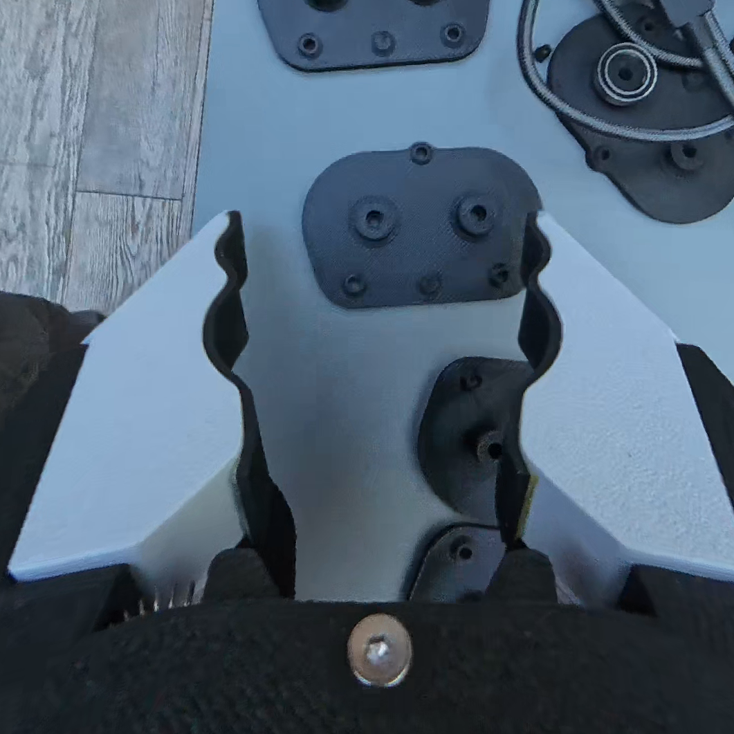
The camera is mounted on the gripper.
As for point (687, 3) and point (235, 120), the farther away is point (235, 120).
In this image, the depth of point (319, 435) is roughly 168 millimetres.
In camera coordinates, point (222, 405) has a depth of 83 millimetres.
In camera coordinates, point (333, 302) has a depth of 164 millimetres.
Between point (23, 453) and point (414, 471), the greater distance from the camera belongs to point (414, 471).
